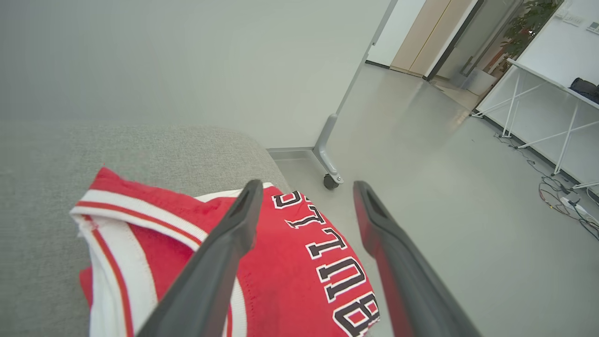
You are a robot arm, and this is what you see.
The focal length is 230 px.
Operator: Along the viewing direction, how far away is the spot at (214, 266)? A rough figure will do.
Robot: 7 centimetres
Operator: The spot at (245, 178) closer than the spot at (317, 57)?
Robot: yes
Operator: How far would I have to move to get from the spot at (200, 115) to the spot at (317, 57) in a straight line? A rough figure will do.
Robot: 38 centimetres
